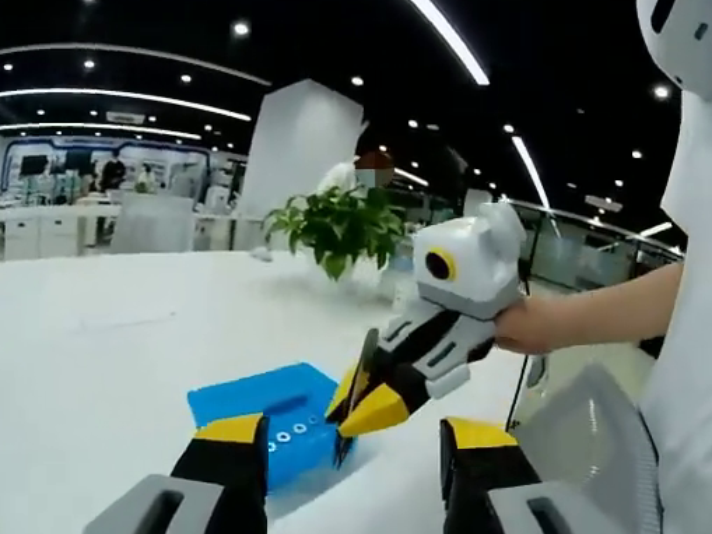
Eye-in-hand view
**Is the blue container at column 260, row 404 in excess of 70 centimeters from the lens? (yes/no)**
No.

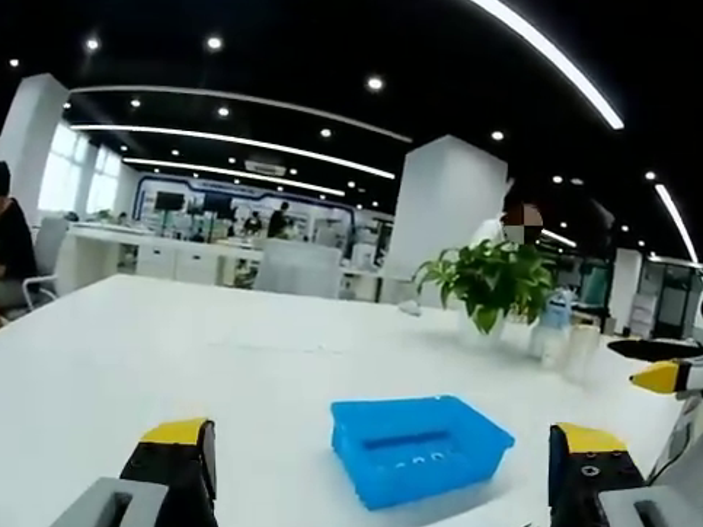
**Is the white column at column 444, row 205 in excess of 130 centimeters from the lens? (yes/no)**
Yes.

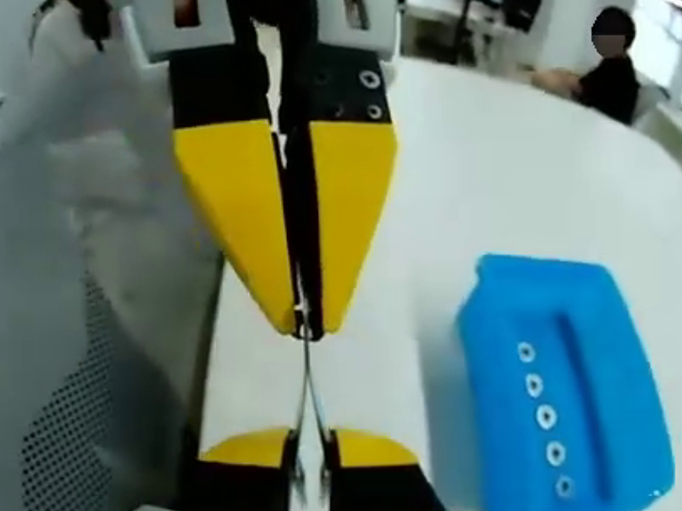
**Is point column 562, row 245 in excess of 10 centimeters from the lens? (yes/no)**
Yes.

